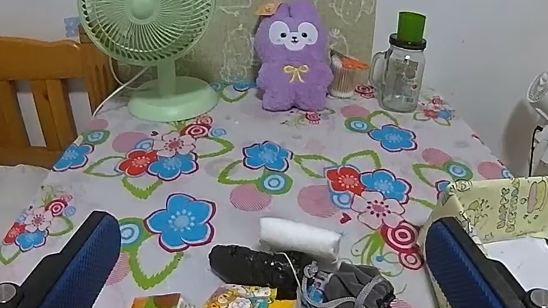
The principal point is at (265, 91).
I need the 3D location of the purple plush toy in the camera's coordinate frame (x right, y down, z forward). What is it in cm?
=> (4.4, -8.4, 66.4)
I need the 3D location of the green desk fan in the camera's coordinate frame (x right, y down, z forward). What is it in cm?
=> (-18.5, -12.3, 51.7)
Estimate the offset from the camera to the grey drawstring pouch in cm, expressed along x right, y down, z forward.
=> (7.0, 16.3, 29.8)
